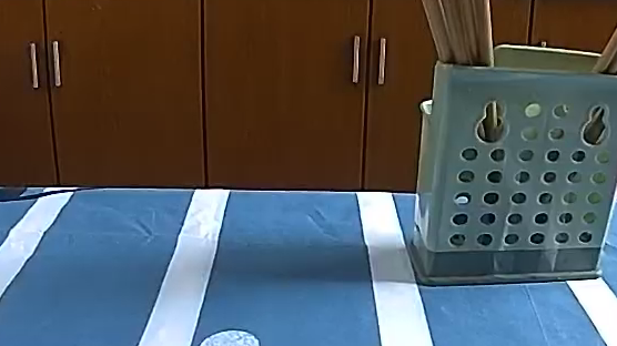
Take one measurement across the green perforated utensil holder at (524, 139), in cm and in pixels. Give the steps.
Real size ≈ 15.7 cm
Edge pixels: (518, 281), (537, 47)
Size in the image = √((537 - 518)² + (281 - 47)²) = 235 px
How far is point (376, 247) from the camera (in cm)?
48.4
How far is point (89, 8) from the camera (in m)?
1.448
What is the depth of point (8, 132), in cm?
154.8
